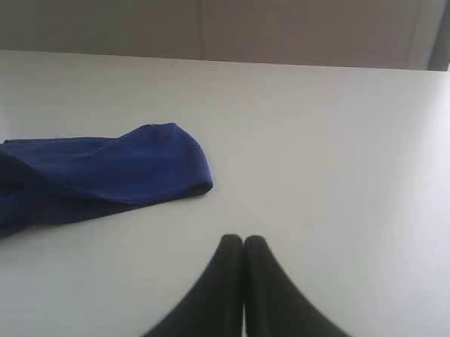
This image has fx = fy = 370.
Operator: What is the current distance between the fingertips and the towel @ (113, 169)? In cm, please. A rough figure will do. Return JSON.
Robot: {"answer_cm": 31}
